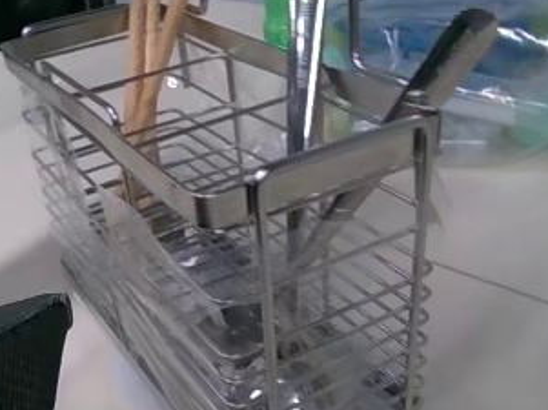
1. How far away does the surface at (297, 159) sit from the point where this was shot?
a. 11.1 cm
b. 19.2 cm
b
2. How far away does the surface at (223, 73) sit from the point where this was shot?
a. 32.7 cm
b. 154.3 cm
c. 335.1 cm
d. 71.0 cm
a
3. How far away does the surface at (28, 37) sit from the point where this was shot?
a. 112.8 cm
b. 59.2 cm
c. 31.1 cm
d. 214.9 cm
c
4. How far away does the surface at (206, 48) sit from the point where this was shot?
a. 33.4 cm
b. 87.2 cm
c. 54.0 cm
a
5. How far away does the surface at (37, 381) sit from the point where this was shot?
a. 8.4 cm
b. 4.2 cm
a
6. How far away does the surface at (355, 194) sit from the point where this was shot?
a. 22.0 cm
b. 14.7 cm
a
